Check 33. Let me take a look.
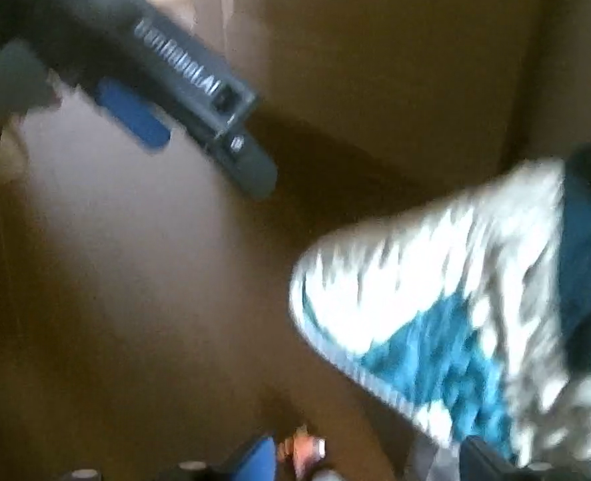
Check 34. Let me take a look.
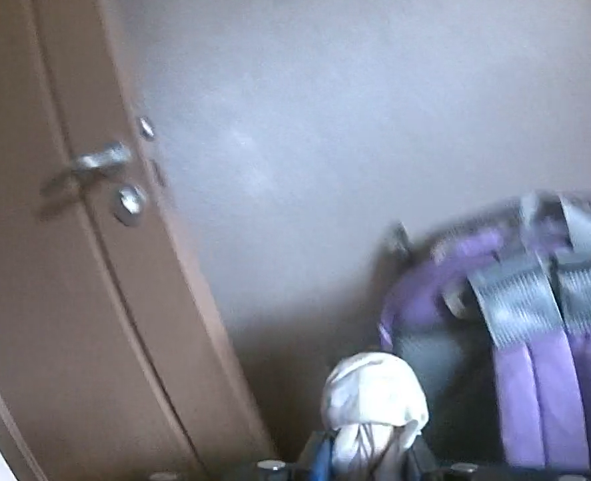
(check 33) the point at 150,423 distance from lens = 55.5 centimetres.
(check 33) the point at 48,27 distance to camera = 14.6 centimetres.
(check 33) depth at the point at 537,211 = 20.4 centimetres.
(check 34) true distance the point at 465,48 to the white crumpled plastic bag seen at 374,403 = 44.0 centimetres.
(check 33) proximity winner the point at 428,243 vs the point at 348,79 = The point at 428,243.
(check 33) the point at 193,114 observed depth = 16.8 centimetres.
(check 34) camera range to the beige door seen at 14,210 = 73.3 centimetres.
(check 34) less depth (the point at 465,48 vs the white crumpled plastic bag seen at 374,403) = The white crumpled plastic bag seen at 374,403.
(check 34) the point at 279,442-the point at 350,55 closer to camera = The point at 350,55.
